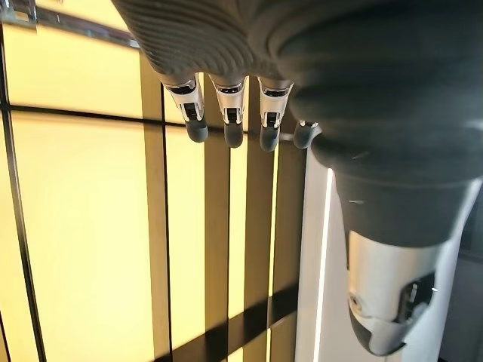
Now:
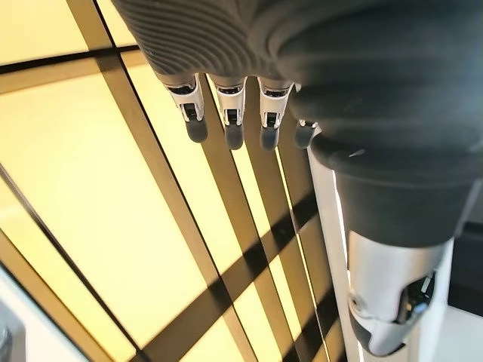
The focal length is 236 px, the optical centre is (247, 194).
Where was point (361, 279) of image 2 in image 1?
on the gripper
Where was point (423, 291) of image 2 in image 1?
on the gripper
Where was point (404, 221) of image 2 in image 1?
on the gripper
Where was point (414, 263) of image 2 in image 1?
on the gripper
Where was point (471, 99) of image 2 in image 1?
on the gripper
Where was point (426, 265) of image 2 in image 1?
on the gripper
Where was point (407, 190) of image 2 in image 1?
on the gripper
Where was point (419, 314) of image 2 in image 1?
on the gripper
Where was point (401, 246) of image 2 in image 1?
on the gripper
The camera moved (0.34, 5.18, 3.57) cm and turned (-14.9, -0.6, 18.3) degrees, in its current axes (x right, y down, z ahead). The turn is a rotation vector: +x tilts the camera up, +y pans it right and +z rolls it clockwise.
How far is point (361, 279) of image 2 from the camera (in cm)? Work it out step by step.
In image 1: it moves with the camera, so can't triangulate
Depth ≈ 8.3 cm
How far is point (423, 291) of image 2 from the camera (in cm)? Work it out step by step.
In image 1: it moves with the camera, so can't triangulate
Depth ≈ 7.7 cm
